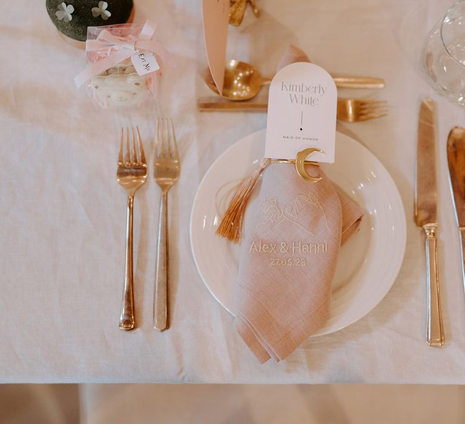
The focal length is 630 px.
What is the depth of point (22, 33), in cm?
66.5
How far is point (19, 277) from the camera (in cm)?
61.6
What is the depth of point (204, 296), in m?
0.612
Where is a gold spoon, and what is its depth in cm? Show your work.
Position in the image: (254, 80)
Opposite edges: (203, 78), (384, 83)
Apparent size = √((384 - 203)² + (83 - 78)²) = 181 px
Actual size ≈ 18.7 cm
Distance = focal length × actual size / apparent size = 630 × 18.7 / 181 = 65.1 cm
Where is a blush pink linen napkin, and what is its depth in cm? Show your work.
Position in the image: (289, 257)
Opposite edges: (265, 361), (304, 53)
Apparent size = √((304 - 265)² + (361 - 53)²) = 310 px
Actual size ≈ 28.0 cm
Distance = focal length × actual size / apparent size = 630 × 28.0 / 310 = 56.9 cm
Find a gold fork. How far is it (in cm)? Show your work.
Position in the image: (166, 183)
Opposite edges: (160, 331), (166, 118)
Apparent size = √((166 - 160)² + (331 - 118)²) = 213 px
Actual size ≈ 21.4 cm
Distance = focal length × actual size / apparent size = 630 × 21.4 / 213 = 63.3 cm
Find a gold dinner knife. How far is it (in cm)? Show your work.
Position in the image: (429, 217)
Opposite edges: (424, 100), (436, 346)
Apparent size = √((436 - 424)² + (346 - 100)²) = 246 px
Actual size ≈ 24.6 cm
Distance = focal length × actual size / apparent size = 630 × 24.6 / 246 = 63.0 cm
